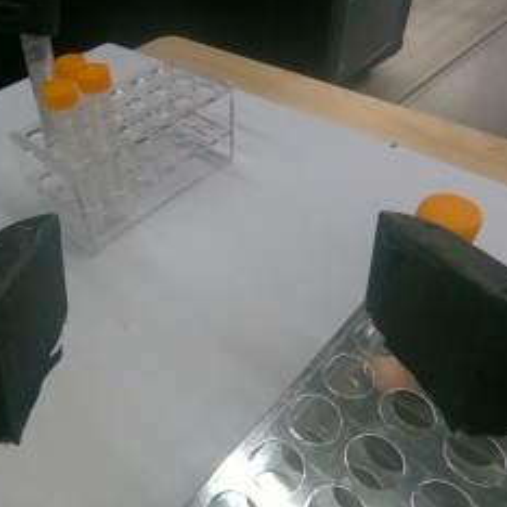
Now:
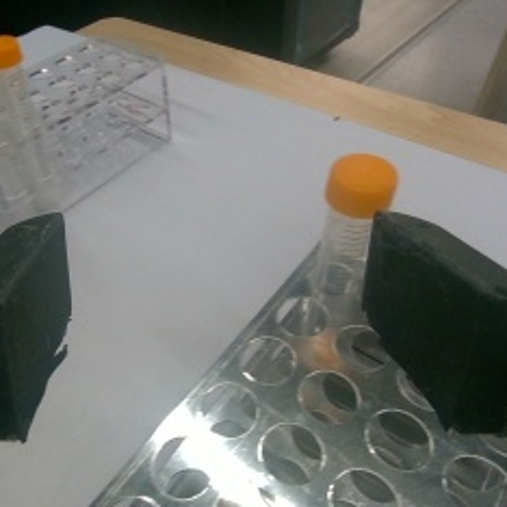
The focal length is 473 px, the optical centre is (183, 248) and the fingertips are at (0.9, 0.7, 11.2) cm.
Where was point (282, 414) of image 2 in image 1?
[365, 426]
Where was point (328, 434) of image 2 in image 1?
[406, 447]
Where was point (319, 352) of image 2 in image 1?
[393, 373]
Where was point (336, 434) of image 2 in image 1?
[415, 447]
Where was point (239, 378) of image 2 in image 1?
[324, 391]
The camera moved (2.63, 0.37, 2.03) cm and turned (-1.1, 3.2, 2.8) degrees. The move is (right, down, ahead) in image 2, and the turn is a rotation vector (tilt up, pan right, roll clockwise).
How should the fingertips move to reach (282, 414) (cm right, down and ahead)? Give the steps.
Match in image 1: (365, 426)
Lens distortion: small
Without the rotation = (365, 426) rotated by (1.1, -3.2, -2.8) degrees = (342, 404)
Disparity in x = 342 - 282 = 60 px
Pixels from centre = 342 - 183 = 159 px
Depth = (focal length · move right - pixels from centre · move ahead) / disparity = (473 · 2.63 - 159 · 2.03) / 60 = (1243.99 - 322.77) / 60 = 921.22 / 60 = 15.4 cm
Right of the camera = (x - centre x) · depth / focal length = (282 - 183) · 15.4 / 473 = 3.2 cm
Down from the camera = (y - centre y) · depth / focal length = (414 - 248) · 15.4 / 473 = 5.4 cm
Offset = (right, down, depth) - fingertips = (3.2, 5.4, 15.4) - (0.9, 0.7, 11.2) = (2.3, 4.7, 4.2) cm
Between the fingers? no
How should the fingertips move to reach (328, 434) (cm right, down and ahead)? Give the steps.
Match in image 1: (406, 447)
Lens distortion: small
Without the rotation = (406, 447) rotated by (1.1, -3.2, -2.8) degrees = (382, 422)
Disparity in x = 382 - 328 = 54 px
Pixels from centre = 382 - 183 = 199 px
Depth = (focal length · move right - pixels from centre · move ahead) / disparity = (473 · 2.63 - 199 · 2.03) / 54 = (1243.99 - 403.97) / 54 = 840.02 / 54 = 15.6 cm
Right of the camera = (x - centre x) · depth / focal length = (328 - 183) · 15.6 / 473 = 4.8 cm
Down from the camera = (y - centre y) · depth / focal length = (434 - 248) · 15.6 / 473 = 6.1 cm
Offset = (right, down, depth) - fingertips = (4.8, 6.1, 15.6) - (0.9, 0.7, 11.2) = (3.9, 5.4, 4.4) cm
Between the fingers? no
